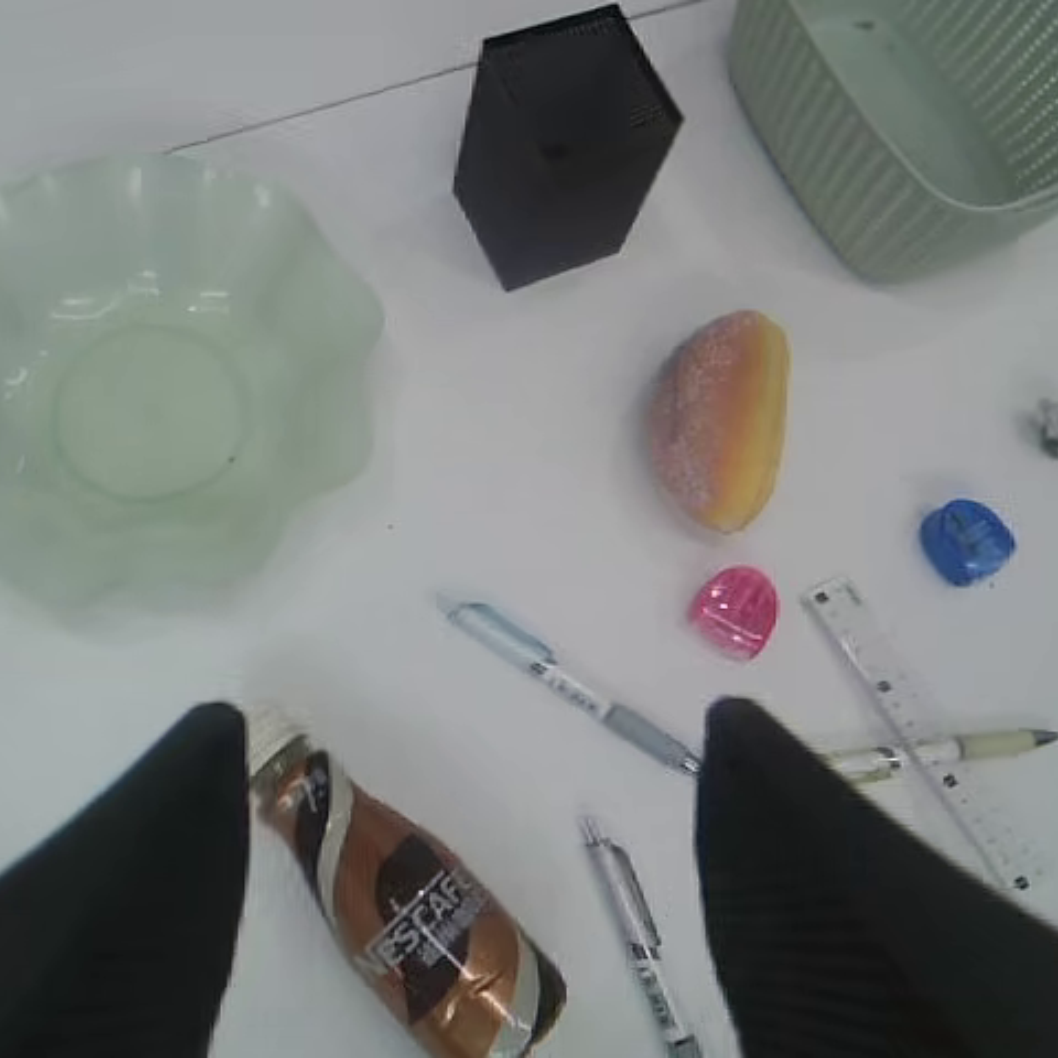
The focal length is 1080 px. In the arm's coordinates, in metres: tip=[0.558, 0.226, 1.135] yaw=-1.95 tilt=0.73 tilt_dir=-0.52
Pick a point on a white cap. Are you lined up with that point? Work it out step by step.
White cap: at (270, 728)
Going straight down, the gripper lands at: (358, 863)
Offset right in the image ≈ -0.038 m
Offset up in the image ≈ 0.053 m
Image right, in the arm's axes = (cos(yaw), sin(yaw)) = (cos(-1.95), sin(-1.95)) = (-0.370, -0.929)
Image up, in the arm's axes = (-sin(yaw), cos(yaw)) = (0.929, -0.370)
Move = offset right · image right + offset up · image up = -0.038 · (-0.370, -0.929) + 0.053 · (0.929, -0.370) = (0.063, 0.016) m
Target = tip + move = (0.558, 0.226) + (0.063, 0.016) = (0.621, 0.242) m
Distance to move = √(0.063² + 0.016²) = 0.065 m
Lined up (within 0.02 m)? 0.065 ≥ 0.02, so no
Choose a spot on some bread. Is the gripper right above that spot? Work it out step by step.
Bread: at (721, 397)
Going straight down, the gripper lands at: (358, 863)
Offset right in the image ≈ 0.159 m
Offset up in the image ≈ 0.206 m
Image right, in the arm's axes = (cos(yaw), sin(yaw)) = (cos(-1.95), sin(-1.95)) = (-0.370, -0.929)
Image up, in the arm's axes = (-sin(yaw), cos(yaw)) = (0.929, -0.370)
Move = offset right · image right + offset up · image up = 0.159 · (-0.370, -0.929) + 0.206 · (0.929, -0.370) = (0.133, -0.224) m
Target = tip + move = (0.558, 0.226) + (0.133, -0.224) = (0.691, 0.002) m
Distance to move = √(0.133² + (-0.224)²) = 0.261 m
Lined up (within 0.02 m)? 0.261 ≥ 0.02, so no
